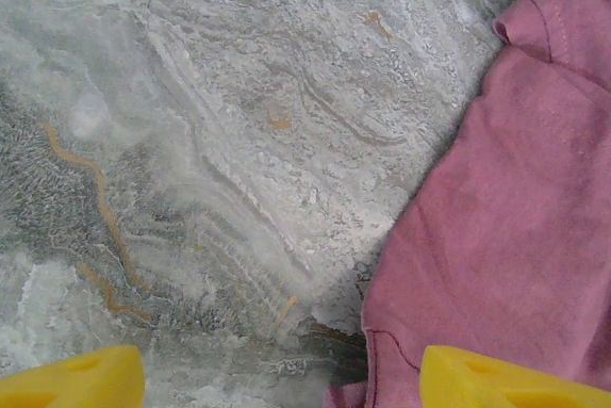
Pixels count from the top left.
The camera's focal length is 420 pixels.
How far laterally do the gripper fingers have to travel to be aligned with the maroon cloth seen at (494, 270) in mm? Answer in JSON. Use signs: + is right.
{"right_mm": 88}

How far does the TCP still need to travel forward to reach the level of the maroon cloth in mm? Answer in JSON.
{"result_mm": 76}

